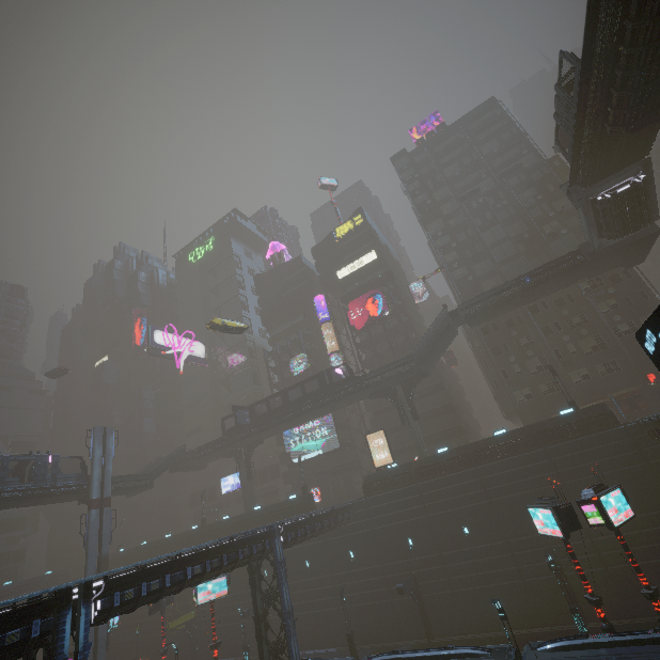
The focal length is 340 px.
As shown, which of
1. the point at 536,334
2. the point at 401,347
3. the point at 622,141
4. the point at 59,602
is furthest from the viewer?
the point at 401,347

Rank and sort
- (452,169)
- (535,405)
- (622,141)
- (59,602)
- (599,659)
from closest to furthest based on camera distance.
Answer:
1. (59,602)
2. (599,659)
3. (622,141)
4. (535,405)
5. (452,169)

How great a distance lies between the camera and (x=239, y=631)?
39280 mm

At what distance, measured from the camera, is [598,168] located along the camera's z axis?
84.4ft

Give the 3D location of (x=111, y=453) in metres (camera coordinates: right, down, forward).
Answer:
(-26.12, 14.76, 40.86)

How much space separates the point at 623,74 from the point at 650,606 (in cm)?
3433

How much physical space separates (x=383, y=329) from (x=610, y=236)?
27.7m

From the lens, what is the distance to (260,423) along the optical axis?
1835 inches

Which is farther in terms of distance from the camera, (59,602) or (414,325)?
(414,325)

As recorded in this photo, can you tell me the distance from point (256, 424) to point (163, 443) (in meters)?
43.3

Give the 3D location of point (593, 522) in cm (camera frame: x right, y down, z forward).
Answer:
(1321, 968, 1708)

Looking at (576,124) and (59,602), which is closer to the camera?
(59,602)

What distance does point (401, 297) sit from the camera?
180 ft

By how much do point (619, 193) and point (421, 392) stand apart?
30.4m

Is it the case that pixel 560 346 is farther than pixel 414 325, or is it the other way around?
pixel 414 325

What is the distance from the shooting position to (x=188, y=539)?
4730 centimetres

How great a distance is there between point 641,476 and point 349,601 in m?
28.1

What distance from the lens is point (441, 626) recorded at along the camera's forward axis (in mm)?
29740

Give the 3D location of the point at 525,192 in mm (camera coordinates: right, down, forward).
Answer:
(26452, -18514, 46149)

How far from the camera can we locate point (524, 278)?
112 ft

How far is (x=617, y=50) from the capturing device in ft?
58.8

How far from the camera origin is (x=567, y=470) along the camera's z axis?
92.3 ft

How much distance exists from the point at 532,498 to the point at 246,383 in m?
54.2
